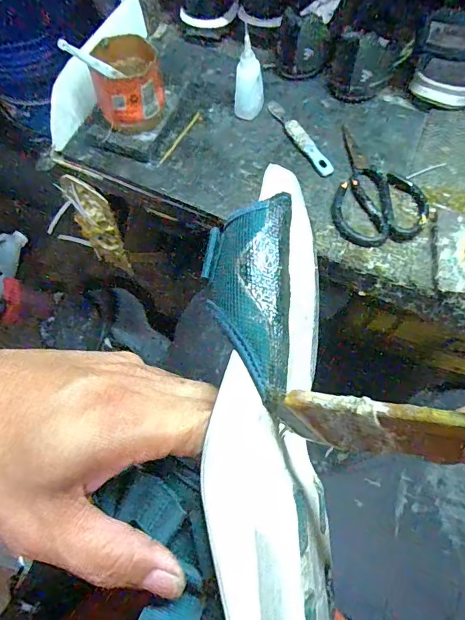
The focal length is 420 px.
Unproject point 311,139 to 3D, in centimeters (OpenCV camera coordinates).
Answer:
(9.9, -21.3, 52.9)

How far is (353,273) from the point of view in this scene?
0.469 m

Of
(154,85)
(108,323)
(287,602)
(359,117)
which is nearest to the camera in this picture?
(287,602)

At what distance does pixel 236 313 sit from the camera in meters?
0.181

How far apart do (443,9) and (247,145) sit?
0.273 metres

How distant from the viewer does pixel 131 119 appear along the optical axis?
506 mm

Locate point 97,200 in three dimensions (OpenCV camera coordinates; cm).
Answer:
(-18.9, -15.3, 59.1)

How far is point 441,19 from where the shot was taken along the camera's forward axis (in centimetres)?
50.1

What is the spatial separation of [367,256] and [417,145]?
0.561 ft

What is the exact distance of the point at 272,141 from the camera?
0.536 m

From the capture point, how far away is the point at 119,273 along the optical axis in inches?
28.18

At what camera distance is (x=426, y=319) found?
46.0 cm

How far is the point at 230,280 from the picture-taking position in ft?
0.615

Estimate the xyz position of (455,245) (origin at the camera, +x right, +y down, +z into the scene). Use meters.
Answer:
(0.237, -0.068, 0.448)

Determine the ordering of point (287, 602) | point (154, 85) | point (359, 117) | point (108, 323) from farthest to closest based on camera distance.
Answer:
point (108, 323), point (359, 117), point (154, 85), point (287, 602)

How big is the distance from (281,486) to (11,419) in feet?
0.354

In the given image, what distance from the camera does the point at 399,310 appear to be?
467mm

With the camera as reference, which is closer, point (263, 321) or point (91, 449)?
point (91, 449)

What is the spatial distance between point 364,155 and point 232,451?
45.5 cm

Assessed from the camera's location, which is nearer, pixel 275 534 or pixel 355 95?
pixel 275 534

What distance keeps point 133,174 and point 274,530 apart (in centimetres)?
46.2
